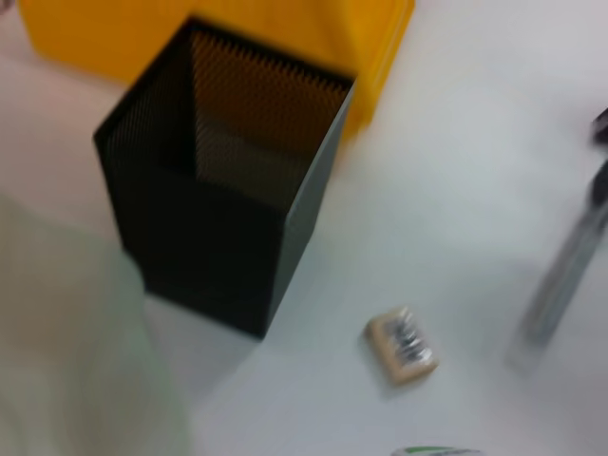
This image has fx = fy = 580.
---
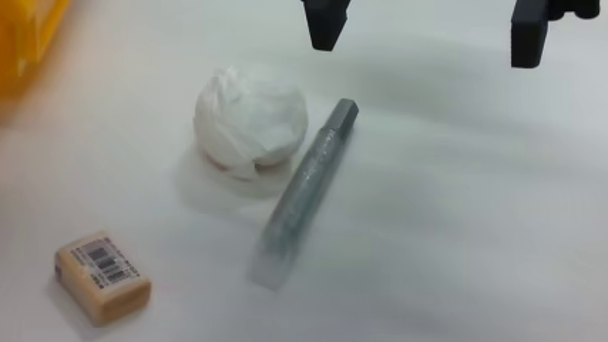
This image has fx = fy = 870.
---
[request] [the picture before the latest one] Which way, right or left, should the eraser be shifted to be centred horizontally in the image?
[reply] left
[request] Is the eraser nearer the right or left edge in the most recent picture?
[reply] left
